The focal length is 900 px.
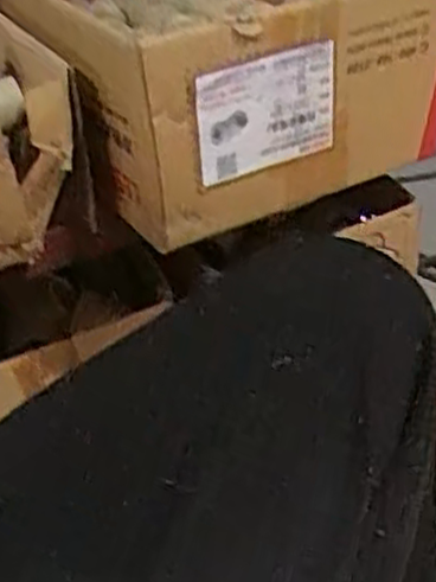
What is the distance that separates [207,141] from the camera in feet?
1.630

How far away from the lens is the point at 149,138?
0.478 meters

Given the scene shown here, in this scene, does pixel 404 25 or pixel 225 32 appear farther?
pixel 404 25

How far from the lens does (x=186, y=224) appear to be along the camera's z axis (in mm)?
516

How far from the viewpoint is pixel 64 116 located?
19.22 inches

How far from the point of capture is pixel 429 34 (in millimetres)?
527

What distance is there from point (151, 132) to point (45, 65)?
69mm

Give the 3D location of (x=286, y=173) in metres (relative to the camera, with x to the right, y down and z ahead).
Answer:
(0.041, -0.070, 0.551)

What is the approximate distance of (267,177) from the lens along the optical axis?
0.534 meters

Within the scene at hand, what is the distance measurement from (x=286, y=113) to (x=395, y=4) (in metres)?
0.089

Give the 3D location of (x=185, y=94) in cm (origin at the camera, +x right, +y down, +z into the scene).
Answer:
(-1.6, -9.9, 47.2)

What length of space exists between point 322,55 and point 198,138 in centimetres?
8.2

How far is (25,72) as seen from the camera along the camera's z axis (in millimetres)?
503

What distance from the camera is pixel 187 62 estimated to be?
1.517 feet

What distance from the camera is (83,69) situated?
19.75 inches

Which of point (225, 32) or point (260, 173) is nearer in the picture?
point (225, 32)

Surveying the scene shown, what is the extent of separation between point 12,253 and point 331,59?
0.203 meters

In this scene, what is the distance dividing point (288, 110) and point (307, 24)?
0.151ft

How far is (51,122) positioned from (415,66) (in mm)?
217

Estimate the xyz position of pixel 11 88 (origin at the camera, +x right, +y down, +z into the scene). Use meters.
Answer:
(-0.104, -0.102, 0.482)
